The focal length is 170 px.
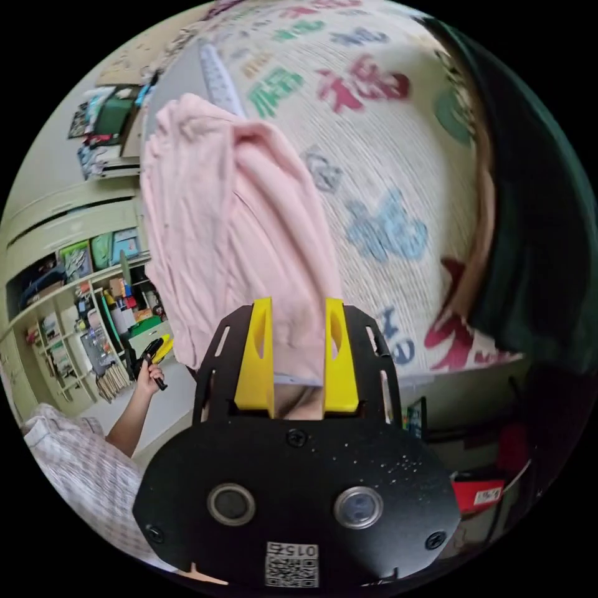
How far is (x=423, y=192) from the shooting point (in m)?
0.17

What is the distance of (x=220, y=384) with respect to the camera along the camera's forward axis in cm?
6.5

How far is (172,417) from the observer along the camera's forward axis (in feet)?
7.38

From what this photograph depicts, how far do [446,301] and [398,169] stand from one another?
0.19 metres

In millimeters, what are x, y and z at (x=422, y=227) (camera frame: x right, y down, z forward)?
(159, -101, 183)

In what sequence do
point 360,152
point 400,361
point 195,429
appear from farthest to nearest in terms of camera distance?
point 400,361
point 360,152
point 195,429

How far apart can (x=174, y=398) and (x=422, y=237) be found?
3.70m

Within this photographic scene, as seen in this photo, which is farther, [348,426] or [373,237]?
[373,237]

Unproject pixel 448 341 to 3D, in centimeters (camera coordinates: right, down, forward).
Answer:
(23.1, 5.7, 21.1)

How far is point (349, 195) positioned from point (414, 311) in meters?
0.19

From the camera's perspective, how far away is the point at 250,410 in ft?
0.20

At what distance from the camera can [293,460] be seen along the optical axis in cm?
3.9

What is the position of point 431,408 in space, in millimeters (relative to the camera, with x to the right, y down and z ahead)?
(866, 681, 840)

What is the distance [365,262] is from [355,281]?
3.2 centimetres

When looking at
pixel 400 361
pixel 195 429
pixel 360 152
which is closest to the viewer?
pixel 195 429

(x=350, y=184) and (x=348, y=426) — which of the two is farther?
(x=350, y=184)

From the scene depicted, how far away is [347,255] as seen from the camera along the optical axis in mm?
243

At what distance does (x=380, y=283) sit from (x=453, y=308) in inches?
4.68

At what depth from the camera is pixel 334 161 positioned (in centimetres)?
19.8

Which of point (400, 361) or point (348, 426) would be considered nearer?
point (348, 426)

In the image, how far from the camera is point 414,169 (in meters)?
0.16

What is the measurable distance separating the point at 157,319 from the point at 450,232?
3112mm

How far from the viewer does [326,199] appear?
222 millimetres
